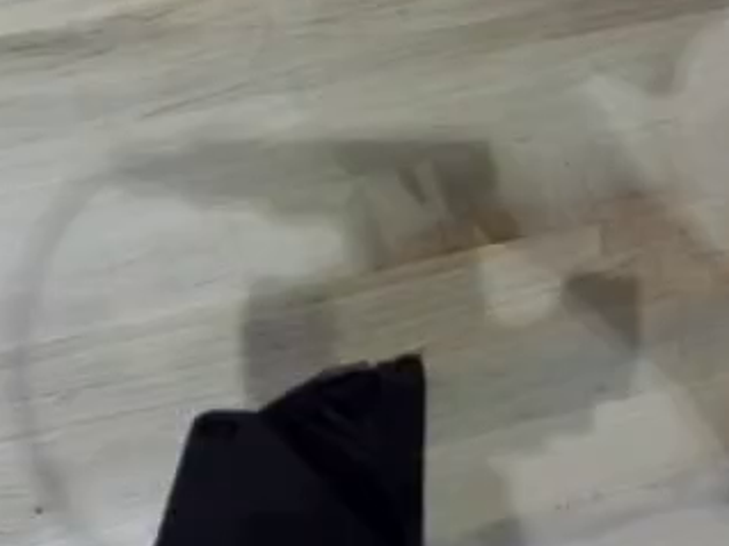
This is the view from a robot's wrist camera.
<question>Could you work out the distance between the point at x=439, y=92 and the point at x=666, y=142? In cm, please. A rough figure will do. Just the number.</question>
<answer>12</answer>
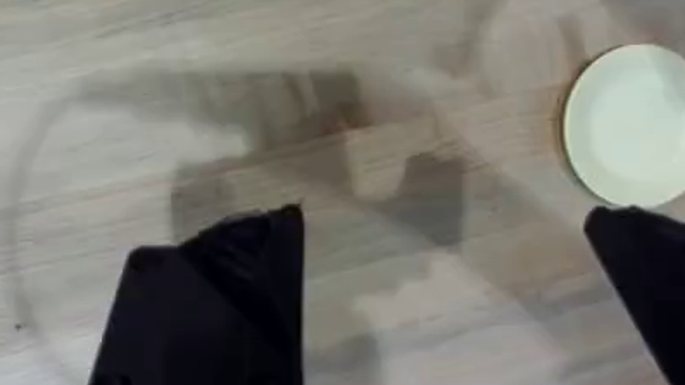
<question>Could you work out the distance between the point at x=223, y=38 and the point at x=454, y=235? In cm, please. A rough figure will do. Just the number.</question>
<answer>21</answer>
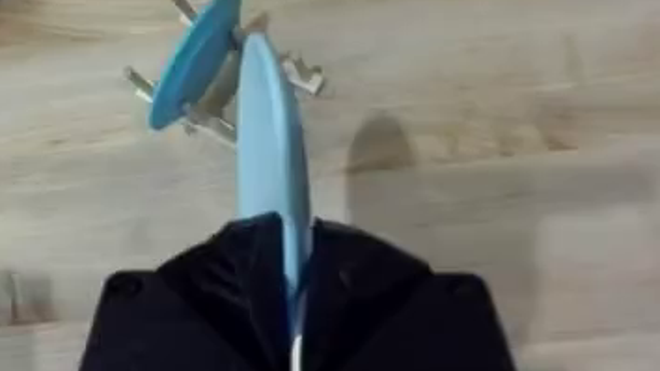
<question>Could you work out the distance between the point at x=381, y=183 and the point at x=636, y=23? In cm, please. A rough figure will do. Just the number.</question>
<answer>22</answer>
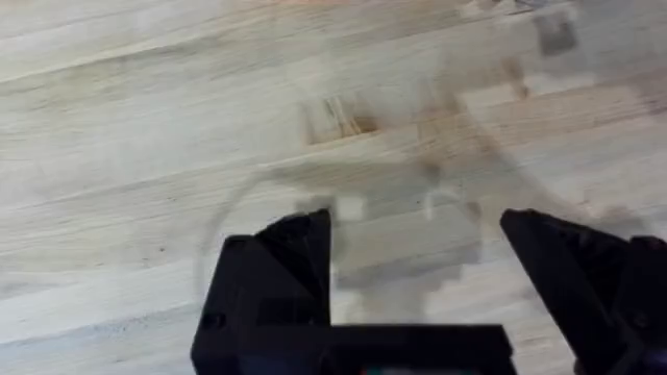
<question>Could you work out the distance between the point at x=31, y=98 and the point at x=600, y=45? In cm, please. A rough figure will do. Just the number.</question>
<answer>61</answer>
